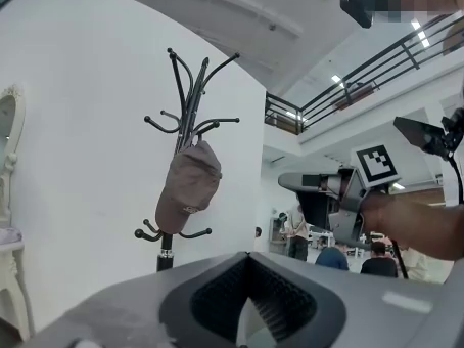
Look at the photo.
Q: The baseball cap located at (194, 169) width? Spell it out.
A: one hundred thirty-two millimetres
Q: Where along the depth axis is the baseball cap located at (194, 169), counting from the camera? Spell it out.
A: three hundred ninety-two millimetres
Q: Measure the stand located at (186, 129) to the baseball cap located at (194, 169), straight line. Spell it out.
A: one hundred seventy-seven millimetres
